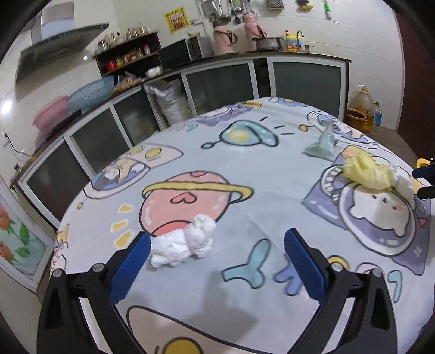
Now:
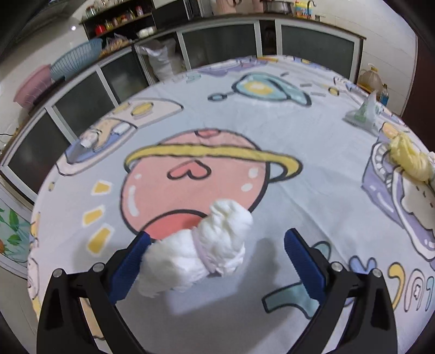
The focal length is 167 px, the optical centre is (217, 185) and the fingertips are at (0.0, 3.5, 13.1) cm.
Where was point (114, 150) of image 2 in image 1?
[133, 183]
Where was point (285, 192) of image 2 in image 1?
[239, 208]
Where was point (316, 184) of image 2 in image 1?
[262, 203]
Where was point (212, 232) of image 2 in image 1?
[194, 230]
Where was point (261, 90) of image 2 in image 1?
[240, 137]
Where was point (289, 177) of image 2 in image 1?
[243, 200]
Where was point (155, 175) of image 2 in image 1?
[162, 201]
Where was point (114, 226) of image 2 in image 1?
[135, 230]
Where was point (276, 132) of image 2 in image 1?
[243, 169]
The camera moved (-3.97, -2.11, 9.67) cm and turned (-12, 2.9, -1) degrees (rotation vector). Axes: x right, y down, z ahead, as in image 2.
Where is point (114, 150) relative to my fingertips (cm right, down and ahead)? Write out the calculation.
In image 1: (133, 183)
Lens distortion: too large to triangulate
Estimated depth: about 21.5 cm
Right of the camera: about -15.6 cm
Down from the camera: about -5.3 cm
From the fingertips = (right, down, depth) - fingertips = (-15.6, -5.3, 21.5) - (0.0, 3.5, 13.1) = (-15.6, -8.8, 8.4) cm
Between the fingers? no
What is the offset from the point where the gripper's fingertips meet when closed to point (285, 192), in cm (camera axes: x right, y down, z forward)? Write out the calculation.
In image 1: (239, 208)
Lens distortion: small
Corrected for the turn = (239, 208) rotated by (12, -2.9, 1) degrees = (230, 173)
Disparity in x = 230 - 285 = -55 px
Pixels from centre = 230 - 217 = 13 px
Depth = (focal length * move right - pixels from centre * move ahead) / disparity = (167 * (-3.97) - 13 * 9.67) / (-55) = (-662.99 - 125.71) / (-55) = -788.7 / (-55) = 14.3 cm
Right of the camera: about 6.1 cm
Down from the camera: about 0.6 cm
From the fingertips = (right, down, depth) - fingertips = (6.1, 0.6, 14.3) - (0.0, 3.5, 13.1) = (6.1, -2.9, 1.2) cm
Between the fingers? no
